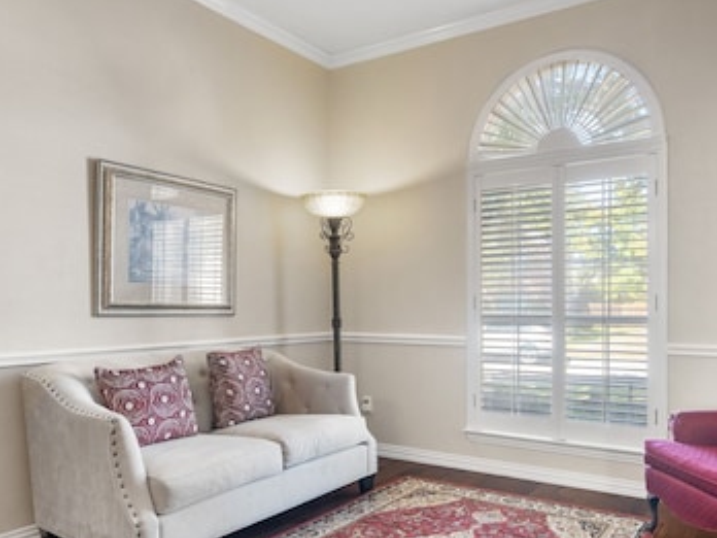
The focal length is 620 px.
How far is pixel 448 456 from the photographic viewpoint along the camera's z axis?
416 cm

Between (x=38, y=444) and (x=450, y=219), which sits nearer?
(x=38, y=444)

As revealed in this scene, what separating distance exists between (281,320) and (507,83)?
221 centimetres

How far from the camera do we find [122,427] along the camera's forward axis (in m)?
2.42

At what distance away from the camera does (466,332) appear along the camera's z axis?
4111 mm

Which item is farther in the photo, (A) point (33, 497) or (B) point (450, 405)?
(B) point (450, 405)

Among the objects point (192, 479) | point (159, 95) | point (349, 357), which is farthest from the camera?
point (349, 357)

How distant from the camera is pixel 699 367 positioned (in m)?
3.28

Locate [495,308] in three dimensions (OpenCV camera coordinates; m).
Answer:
(0.91, 0.26, 4.02)

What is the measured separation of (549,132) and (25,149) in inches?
115

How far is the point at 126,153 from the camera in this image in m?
3.44

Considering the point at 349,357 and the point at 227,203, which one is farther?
the point at 349,357

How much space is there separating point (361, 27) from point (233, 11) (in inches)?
34.3

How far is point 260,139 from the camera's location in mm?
4287

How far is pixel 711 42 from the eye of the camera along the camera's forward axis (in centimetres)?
337

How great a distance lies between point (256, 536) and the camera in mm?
2950

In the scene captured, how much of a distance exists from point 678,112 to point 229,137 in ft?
8.87

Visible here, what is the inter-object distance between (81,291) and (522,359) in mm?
2601

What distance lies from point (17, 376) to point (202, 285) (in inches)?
45.6

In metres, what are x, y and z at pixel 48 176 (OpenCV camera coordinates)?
(-1.50, -0.44, 3.09)

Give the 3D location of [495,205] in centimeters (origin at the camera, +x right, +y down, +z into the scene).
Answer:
(91, -42, 406)

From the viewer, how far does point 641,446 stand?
11.3 feet

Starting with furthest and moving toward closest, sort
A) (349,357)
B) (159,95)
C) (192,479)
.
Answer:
1. (349,357)
2. (159,95)
3. (192,479)
